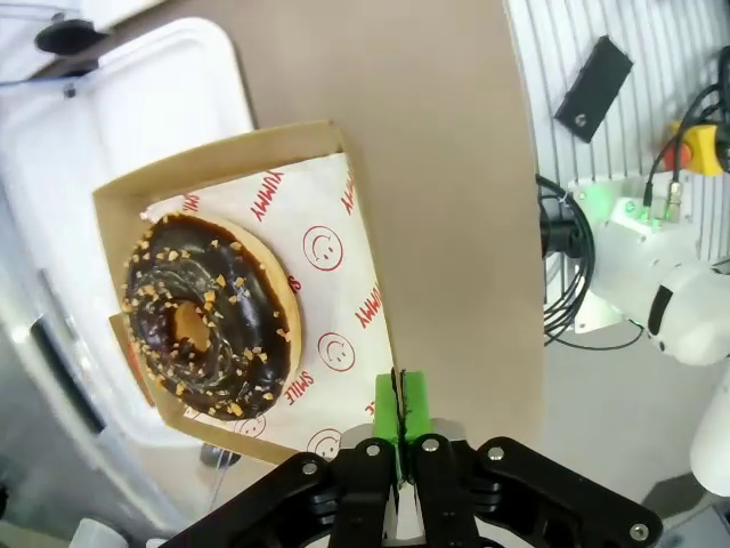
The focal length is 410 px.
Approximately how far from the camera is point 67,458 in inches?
68.94

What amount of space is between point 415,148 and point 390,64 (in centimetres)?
8.0

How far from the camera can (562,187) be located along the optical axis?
20.13 inches

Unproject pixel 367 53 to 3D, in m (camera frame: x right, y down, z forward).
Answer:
(0.003, -0.196, 0.322)

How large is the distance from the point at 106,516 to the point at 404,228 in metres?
2.81

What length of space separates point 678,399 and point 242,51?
5.922 ft

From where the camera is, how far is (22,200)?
13.86 inches

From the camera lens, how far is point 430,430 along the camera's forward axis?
0.367 feet

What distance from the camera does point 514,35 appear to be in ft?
1.44

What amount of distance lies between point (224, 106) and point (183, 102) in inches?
1.64

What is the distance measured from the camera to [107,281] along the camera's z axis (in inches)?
15.50

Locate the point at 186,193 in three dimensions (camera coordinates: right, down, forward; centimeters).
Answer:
(-7.4, -3.6, 16.0)

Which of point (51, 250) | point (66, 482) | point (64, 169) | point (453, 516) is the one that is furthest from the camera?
point (66, 482)

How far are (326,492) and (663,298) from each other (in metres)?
0.44

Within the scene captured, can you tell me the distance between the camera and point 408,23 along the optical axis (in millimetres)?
311

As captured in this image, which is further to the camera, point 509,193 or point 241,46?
point 509,193

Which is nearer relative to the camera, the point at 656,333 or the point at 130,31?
the point at 130,31

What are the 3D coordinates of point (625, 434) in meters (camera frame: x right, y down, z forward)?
(1.032, 0.609, 1.326)

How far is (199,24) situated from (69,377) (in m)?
0.29

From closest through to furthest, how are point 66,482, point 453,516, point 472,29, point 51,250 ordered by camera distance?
point 453,516, point 472,29, point 51,250, point 66,482

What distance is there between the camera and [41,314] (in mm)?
397

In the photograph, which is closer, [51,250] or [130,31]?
[130,31]

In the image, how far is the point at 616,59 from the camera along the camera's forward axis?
426 mm
